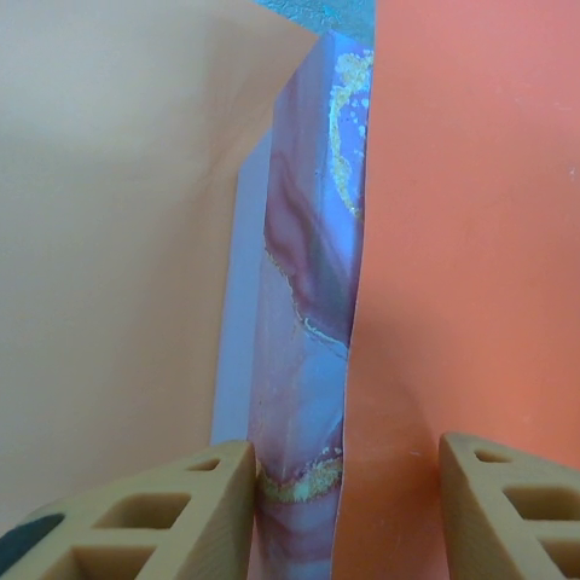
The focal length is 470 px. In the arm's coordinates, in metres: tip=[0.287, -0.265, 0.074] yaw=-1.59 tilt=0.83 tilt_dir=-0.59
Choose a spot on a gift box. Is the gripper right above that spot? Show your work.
Gift box: pixel (308, 278)
Spot straight below the gripper: (343, 458)
Offset right in the image ~ -0.014 m
Offset up in the image ~ 0.034 m
Image right, in the arm's axes = (cos(yaw), sin(yaw)) = (cos(-1.59), sin(-1.59)) = (-0.019, -1.000)
Image up, in the arm's axes = (-sin(yaw), cos(yaw)) = (1.000, -0.019)
Move = offset right * image right + offset up * image up = -0.014 * (-0.019, -1.000) + 0.034 * (1.000, -0.019) = (0.034, 0.013) m
New position = tip + move = (0.287, -0.265) + (0.034, 0.013) = (0.321, -0.252) m
Distance to move = sqrt(0.034**2 + 0.013**2) = 0.036 m
Lined up (within 0.02 m)? 0.036 >= 0.02, so no
